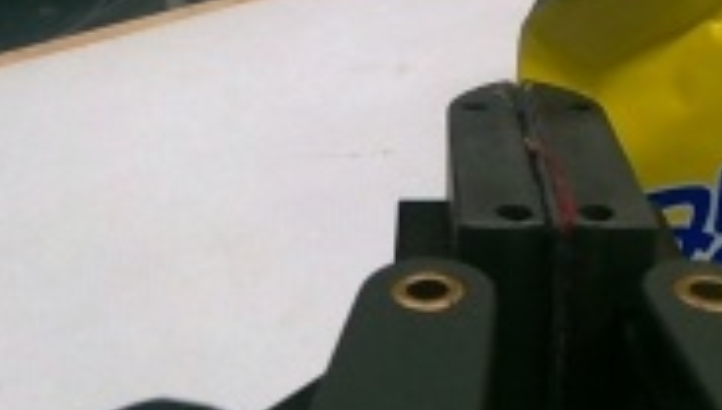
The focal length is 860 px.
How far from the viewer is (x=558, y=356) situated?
0.081 metres

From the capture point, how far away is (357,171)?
0.356 meters

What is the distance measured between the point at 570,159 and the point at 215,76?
359mm

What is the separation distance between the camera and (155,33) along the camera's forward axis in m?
0.476

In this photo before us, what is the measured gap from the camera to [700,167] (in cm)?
10.7

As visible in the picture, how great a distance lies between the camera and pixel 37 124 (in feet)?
1.356

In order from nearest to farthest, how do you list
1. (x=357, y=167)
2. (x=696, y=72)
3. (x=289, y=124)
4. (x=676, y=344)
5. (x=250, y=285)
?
(x=676, y=344)
(x=696, y=72)
(x=250, y=285)
(x=357, y=167)
(x=289, y=124)

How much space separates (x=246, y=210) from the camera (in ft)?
1.129

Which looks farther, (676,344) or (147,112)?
(147,112)

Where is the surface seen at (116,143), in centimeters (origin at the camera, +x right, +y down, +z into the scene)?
(-10.8, -2.8, 39.2)

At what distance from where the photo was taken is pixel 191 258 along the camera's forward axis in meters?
0.326

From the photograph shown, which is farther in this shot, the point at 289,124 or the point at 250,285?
the point at 289,124

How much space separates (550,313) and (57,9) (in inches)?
69.59

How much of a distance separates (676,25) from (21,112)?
38.2 centimetres

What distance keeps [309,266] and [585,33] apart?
22.0cm

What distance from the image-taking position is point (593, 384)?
8.2cm

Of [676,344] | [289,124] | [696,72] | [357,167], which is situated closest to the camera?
[676,344]

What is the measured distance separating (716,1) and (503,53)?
0.329 metres

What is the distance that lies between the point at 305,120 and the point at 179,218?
0.078m

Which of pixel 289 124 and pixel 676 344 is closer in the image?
pixel 676 344

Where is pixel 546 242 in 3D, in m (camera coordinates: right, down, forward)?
(0.018, 0.003, 0.081)

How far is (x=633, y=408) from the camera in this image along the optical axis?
3.02 inches

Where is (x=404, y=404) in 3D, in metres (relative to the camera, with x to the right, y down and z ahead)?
(0.003, 0.014, 0.061)
